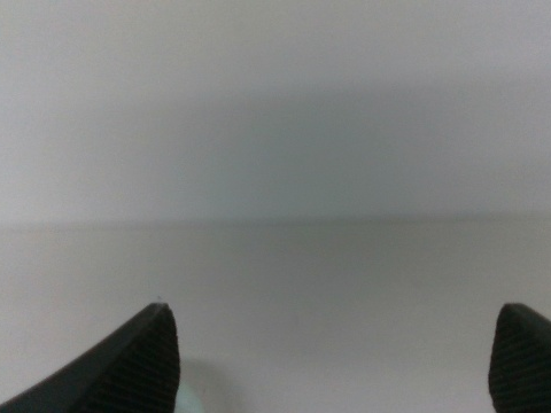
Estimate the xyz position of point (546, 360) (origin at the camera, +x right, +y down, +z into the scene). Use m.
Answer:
(0.049, 0.028, 0.092)

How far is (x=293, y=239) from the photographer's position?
0.639 m

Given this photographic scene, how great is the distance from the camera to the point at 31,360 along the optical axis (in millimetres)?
553

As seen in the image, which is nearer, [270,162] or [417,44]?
[417,44]

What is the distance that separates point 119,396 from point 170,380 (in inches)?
1.05

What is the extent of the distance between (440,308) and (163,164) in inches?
14.21

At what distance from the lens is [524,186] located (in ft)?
1.825

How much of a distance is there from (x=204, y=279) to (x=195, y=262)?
0.107ft

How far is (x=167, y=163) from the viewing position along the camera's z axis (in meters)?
0.639

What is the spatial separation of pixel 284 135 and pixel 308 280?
0.164 meters

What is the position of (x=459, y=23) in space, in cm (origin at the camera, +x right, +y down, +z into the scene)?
(16.5, -16.4, 45.9)

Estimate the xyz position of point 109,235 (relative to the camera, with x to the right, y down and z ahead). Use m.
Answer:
(-0.215, 0.038, 0.692)

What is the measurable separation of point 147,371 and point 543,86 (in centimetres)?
49.2

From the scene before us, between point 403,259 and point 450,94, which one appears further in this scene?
point 403,259

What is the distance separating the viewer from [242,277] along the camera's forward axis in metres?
0.606

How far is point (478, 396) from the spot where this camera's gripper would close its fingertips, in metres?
0.383

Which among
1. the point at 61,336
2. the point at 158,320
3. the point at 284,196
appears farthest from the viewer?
the point at 284,196

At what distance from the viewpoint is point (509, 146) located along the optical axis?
20.77 inches

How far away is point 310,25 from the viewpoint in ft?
1.600

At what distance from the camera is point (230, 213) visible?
677 millimetres

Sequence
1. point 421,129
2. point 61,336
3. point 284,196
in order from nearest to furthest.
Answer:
point 421,129 < point 61,336 < point 284,196

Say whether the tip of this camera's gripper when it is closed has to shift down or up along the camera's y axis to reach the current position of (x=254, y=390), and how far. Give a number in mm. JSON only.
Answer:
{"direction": "down", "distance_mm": 139}

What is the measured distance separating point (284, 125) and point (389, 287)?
210mm

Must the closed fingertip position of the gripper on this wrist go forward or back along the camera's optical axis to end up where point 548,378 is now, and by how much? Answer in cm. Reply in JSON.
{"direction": "back", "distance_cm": 2.6}

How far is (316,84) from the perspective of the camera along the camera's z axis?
52.7 centimetres

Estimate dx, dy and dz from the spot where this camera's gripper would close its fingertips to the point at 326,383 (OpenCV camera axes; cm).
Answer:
(3.3, 13.2, 35.9)

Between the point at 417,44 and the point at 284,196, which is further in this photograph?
the point at 284,196
